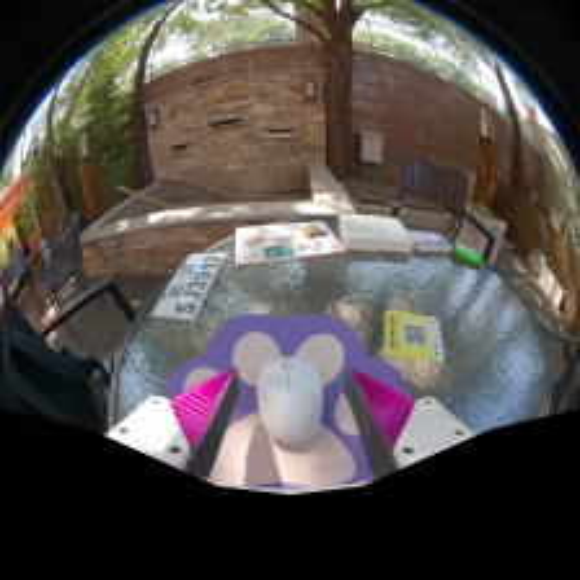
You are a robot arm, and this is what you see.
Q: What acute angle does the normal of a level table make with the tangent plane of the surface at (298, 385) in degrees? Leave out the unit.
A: 71
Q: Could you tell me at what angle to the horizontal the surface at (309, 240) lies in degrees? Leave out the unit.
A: 1
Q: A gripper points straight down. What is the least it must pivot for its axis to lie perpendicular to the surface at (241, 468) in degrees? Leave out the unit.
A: 1
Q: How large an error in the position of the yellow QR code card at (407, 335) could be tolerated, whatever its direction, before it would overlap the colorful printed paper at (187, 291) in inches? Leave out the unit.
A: 10.3
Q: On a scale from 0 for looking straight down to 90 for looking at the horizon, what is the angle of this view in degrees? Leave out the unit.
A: 49
